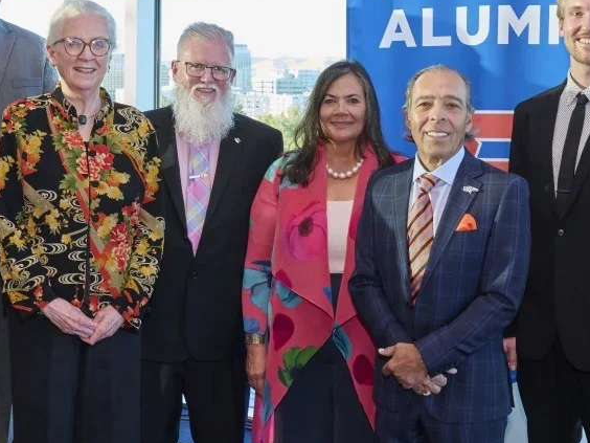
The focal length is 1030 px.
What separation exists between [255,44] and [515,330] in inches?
95.8

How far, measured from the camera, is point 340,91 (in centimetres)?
291

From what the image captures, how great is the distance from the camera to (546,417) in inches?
116

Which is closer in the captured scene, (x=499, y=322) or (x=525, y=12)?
(x=499, y=322)

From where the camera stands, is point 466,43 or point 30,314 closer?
point 30,314

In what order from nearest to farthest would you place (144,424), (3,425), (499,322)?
(499,322) < (144,424) < (3,425)

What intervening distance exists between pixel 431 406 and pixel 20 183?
1228 mm

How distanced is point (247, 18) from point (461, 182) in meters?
2.52

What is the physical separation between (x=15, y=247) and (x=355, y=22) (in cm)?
156

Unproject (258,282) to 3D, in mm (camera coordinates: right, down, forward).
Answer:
(-106, 178, 3002)

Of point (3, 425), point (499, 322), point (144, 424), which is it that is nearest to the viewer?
point (499, 322)

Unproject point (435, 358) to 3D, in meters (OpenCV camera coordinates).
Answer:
(0.34, 0.34, 2.54)

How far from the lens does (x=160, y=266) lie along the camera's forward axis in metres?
2.99

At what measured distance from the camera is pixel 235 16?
4.95 meters

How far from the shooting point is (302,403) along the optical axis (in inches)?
118

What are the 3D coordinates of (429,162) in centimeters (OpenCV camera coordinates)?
(35, -15, 269)

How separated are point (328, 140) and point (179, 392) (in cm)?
89

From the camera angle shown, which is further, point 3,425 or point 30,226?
point 3,425

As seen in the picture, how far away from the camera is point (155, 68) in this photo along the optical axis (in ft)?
16.8

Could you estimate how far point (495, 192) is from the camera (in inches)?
103

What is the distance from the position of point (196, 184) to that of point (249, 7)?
6.69 ft

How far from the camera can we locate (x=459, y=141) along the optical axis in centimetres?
269

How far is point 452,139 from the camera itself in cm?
266
